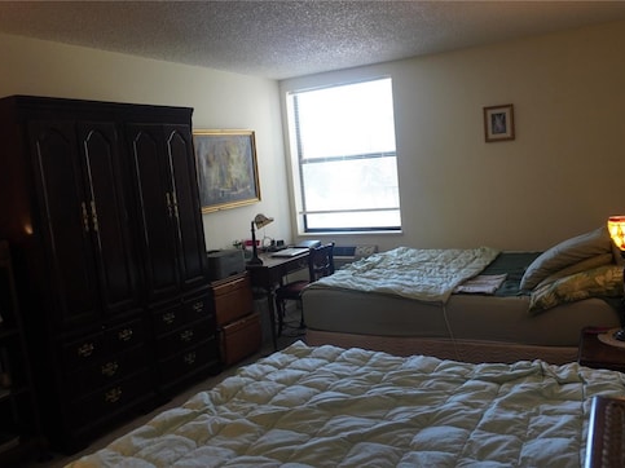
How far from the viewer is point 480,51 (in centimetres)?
475

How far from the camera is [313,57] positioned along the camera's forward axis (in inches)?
184

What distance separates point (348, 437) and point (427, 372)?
22.9 inches

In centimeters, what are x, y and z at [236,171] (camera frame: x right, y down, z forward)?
(-70, -58, 507)

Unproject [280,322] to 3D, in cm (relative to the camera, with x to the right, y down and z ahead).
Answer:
(-28, 78, 476)

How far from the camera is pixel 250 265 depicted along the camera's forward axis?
4.50m

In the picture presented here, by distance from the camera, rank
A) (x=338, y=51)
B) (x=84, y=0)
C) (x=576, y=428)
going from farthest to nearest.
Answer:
(x=338, y=51), (x=84, y=0), (x=576, y=428)

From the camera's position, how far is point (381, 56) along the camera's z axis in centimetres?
486

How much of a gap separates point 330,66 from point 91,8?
262 centimetres

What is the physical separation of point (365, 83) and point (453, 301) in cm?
285

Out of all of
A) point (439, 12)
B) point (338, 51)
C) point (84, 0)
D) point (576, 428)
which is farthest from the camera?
point (338, 51)

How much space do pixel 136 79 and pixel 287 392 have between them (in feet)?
9.90

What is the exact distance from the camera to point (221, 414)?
6.46 ft

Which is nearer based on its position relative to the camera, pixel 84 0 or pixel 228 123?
pixel 84 0

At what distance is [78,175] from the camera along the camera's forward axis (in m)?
3.25

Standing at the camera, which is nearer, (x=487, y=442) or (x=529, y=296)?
(x=487, y=442)

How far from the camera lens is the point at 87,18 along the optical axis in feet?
10.3

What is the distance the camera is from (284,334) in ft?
16.3

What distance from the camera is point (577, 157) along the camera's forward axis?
4525 millimetres

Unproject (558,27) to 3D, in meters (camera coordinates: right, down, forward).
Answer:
(1.99, -1.67, 4.30)

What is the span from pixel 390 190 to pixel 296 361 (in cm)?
333

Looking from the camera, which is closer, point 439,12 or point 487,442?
point 487,442

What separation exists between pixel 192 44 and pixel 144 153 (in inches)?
34.9
